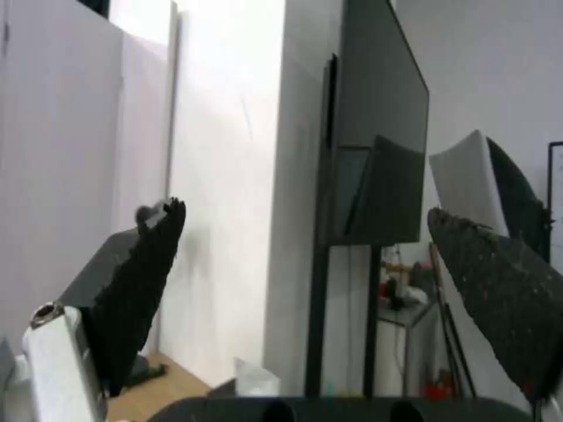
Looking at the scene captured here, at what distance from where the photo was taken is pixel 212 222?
0.959 meters

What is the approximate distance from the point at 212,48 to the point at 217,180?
0.367 metres

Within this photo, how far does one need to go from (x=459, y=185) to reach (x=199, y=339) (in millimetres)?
1269

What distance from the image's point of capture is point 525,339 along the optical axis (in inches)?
2.97

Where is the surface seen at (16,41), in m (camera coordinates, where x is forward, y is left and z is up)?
(1.037, 0.977, 0.467)

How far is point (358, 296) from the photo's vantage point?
1.191 m

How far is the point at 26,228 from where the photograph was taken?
107.8 centimetres

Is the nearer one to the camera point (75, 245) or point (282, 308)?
point (282, 308)

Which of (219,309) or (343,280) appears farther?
(343,280)

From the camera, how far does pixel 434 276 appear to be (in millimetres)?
2226

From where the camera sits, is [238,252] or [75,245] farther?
[75,245]

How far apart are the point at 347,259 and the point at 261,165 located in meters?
0.460

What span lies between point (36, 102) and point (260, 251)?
1.010 meters

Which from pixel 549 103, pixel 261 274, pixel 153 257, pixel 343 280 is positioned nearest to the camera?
pixel 153 257

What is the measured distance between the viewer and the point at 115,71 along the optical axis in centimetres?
132.6

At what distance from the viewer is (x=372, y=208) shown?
2.734 feet

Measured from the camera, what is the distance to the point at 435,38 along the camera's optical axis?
8.177ft

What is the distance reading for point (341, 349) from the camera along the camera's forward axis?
3.563 feet

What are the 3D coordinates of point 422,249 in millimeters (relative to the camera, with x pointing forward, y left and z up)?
(2380, -1175, -240)

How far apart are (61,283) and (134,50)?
32.64 inches

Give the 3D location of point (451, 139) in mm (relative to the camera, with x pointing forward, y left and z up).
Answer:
(2376, -1423, 452)

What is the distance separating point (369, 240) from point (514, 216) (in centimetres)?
83.3

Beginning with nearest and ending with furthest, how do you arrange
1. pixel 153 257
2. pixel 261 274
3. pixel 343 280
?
1. pixel 153 257
2. pixel 261 274
3. pixel 343 280
